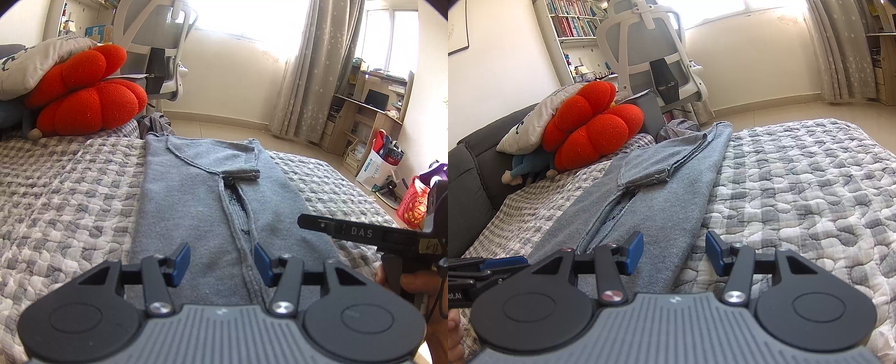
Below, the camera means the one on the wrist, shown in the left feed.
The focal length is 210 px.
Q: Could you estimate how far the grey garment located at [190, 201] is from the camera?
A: It's about 25.8 cm away.
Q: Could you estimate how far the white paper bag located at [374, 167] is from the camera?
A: It's about 149.3 cm away.
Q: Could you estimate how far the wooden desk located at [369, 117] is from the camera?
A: It's about 173.1 cm away.
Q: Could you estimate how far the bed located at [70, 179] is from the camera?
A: It's about 27.2 cm away.
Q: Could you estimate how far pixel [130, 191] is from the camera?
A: It's about 28.3 cm away.
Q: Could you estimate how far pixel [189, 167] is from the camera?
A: It's about 33.1 cm away.
